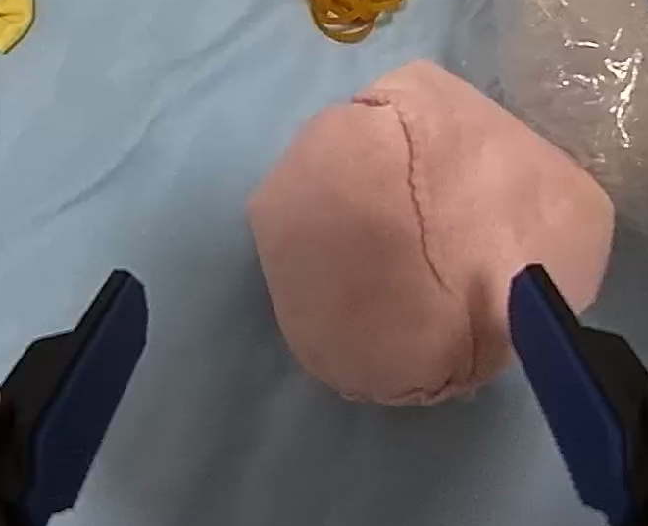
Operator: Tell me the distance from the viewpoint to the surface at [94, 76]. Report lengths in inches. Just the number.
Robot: 8.9
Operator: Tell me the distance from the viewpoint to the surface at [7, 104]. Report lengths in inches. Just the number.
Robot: 8.7
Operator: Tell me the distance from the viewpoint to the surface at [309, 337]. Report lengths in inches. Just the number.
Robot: 6.6
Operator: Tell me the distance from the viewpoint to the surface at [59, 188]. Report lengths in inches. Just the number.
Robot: 8.4
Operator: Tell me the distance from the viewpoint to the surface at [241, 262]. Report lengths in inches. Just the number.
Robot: 8.2
